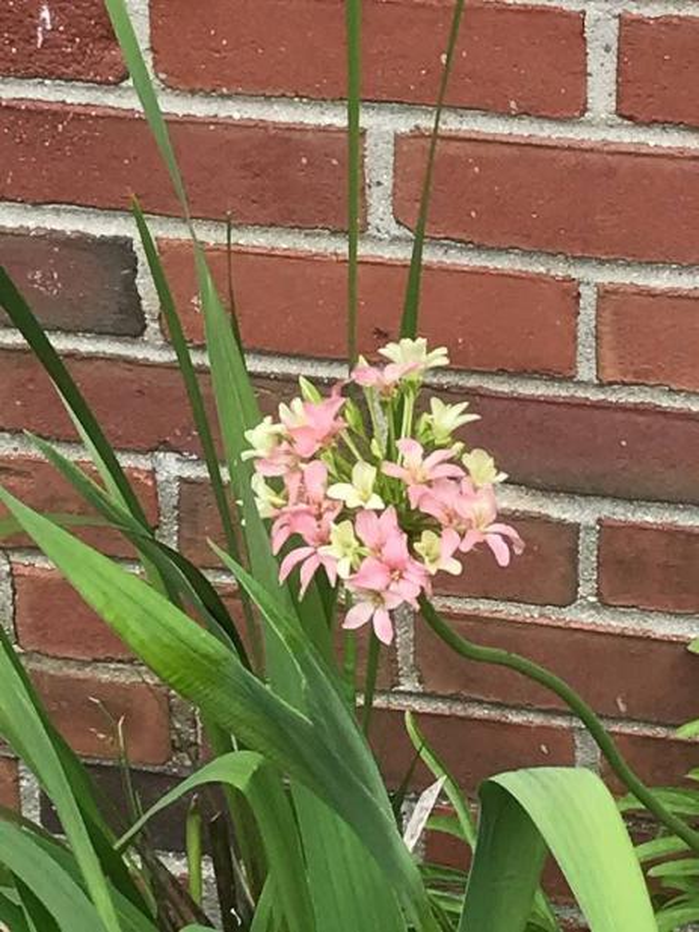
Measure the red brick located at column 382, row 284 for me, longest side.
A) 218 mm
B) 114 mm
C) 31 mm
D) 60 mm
A

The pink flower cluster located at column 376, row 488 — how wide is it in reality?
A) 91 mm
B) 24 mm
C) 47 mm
A

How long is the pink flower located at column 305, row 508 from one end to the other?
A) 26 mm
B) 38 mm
B

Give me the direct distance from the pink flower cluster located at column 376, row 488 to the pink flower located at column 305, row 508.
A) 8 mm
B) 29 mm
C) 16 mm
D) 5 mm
B

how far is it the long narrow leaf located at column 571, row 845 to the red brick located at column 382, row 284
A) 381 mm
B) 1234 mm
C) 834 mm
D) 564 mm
D

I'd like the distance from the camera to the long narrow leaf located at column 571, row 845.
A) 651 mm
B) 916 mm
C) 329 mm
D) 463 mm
B

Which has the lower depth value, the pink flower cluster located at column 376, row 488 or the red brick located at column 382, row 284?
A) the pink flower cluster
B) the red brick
A

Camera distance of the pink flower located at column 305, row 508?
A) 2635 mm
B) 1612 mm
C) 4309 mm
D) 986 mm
D

